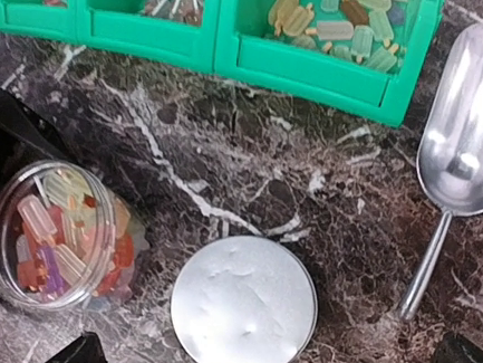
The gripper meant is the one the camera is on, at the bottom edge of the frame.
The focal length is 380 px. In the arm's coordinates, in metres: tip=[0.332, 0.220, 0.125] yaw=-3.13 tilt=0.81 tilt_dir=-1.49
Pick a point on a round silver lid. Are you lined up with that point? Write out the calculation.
Round silver lid: at (242, 309)
Going straight down, the gripper lands at: (286, 332)
Offset right in the picture ≈ -0.024 m
Offset up in the picture ≈ 0.013 m
Picture right, in the arm's axes = (cos(yaw), sin(yaw)) = (cos(-3.13), sin(-3.13)) = (-1.000, -0.012)
Picture up, in the arm's axes = (-sin(yaw), cos(yaw)) = (0.012, -1.000)
Move = offset right × picture right + offset up × picture up = -0.024 × (-1.000, -0.012) + 0.013 × (0.012, -1.000) = (0.024, -0.013) m
Goal = tip + move = (0.332, 0.220) + (0.024, -0.013) = (0.356, 0.207) m
Length of the move = √(0.024² + (-0.013)²) = 0.027 m
Lined up (within 0.02 m)? 0.027 ≥ 0.02, so no
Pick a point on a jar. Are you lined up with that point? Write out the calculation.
Jar: at (67, 240)
Going straight down, the gripper lands at: (286, 332)
Offset right in the picture ≈ -0.118 m
Offset up in the picture ≈ 0.045 m
Picture right, in the arm's axes = (cos(yaw), sin(yaw)) = (cos(-3.13), sin(-3.13)) = (-1.000, -0.012)
Picture up, in the arm's axes = (-sin(yaw), cos(yaw)) = (0.012, -1.000)
Move = offset right × picture right + offset up × picture up = -0.118 × (-1.000, -0.012) + 0.045 × (0.012, -1.000) = (0.119, -0.044) m
Goal = tip + move = (0.332, 0.220) + (0.119, -0.044) = (0.451, 0.176) m
Length of the move = √(0.119² + (-0.044)²) = 0.127 m
Lined up (within 0.02 m)? 0.127 ≥ 0.02, so no
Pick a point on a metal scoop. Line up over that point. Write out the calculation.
Metal scoop: at (477, 123)
Going straight down, the gripper lands at: (286, 332)
Offset right in the picture ≈ 0.110 m
Offset up in the picture ≈ 0.104 m
Picture right, in the arm's axes = (cos(yaw), sin(yaw)) = (cos(-3.13), sin(-3.13)) = (-1.000, -0.012)
Picture up, in the arm's axes = (-sin(yaw), cos(yaw)) = (0.012, -1.000)
Move = offset right × picture right + offset up × picture up = 0.110 × (-1.000, -0.012) + 0.104 × (0.012, -1.000) = (-0.109, -0.105) m
Goal = tip + move = (0.332, 0.220) + (-0.109, -0.105) = (0.223, 0.115) m
Length of the move = √((-0.109)² + (-0.105)²) = 0.151 m
Already lined up (within 0.02 m)? 0.151 ≥ 0.02, so no
